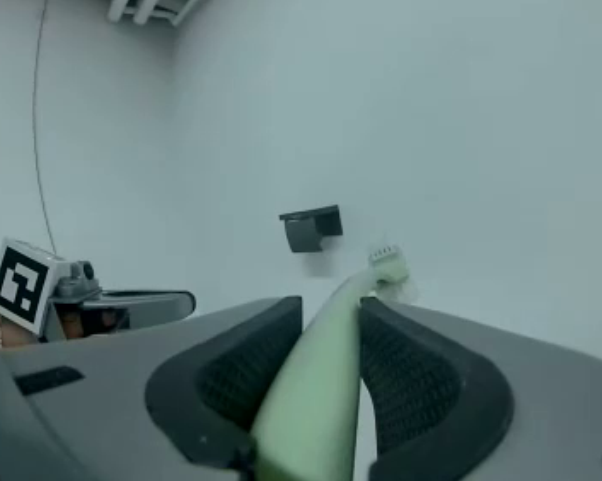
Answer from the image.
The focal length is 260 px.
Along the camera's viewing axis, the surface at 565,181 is 0.40 m out.
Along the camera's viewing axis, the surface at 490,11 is 0.38 m out.
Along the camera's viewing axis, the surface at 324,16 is 0.69 m out.
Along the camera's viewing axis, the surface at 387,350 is 0.09 m out.
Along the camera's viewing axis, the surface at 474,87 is 0.48 m out.
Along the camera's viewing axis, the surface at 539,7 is 0.30 m out.
